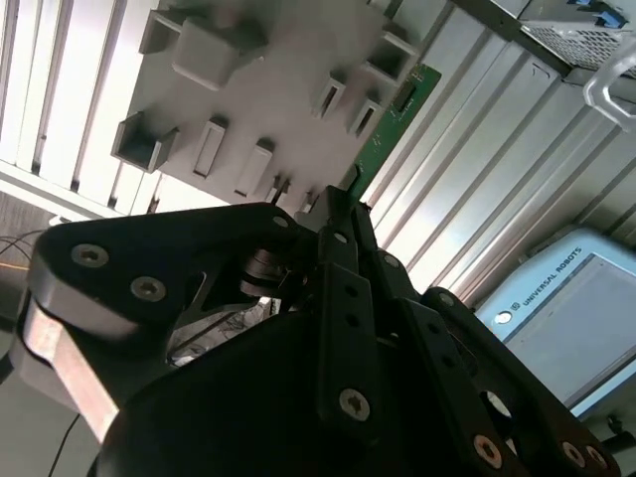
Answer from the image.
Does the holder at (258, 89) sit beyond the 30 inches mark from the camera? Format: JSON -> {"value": false}
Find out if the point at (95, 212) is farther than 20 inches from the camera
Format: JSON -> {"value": false}
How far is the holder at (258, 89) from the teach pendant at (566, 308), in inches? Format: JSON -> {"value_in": 15.6}
